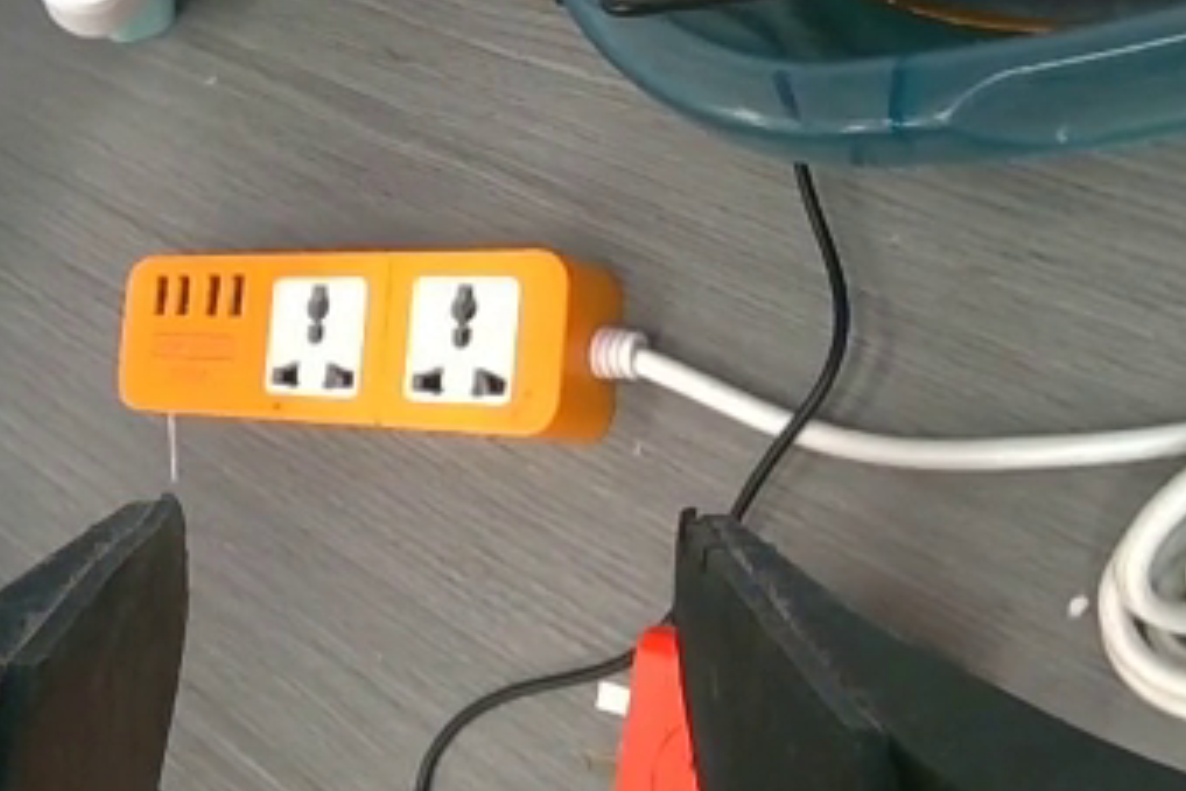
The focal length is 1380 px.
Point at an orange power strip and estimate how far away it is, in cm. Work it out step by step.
Pixel: (435, 341)
Edges: (364, 424), (374, 253)
Span in pixels = √((374 - 364)² + (424 - 253)²) = 171 px
Real span ≈ 4.8 cm
Distance from the camera = focal length × real span / span in pixels = 1380 × 4.8 / 171 = 38.7 cm
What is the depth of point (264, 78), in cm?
45.5
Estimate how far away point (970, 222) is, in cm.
32.8
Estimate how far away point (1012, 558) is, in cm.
31.4
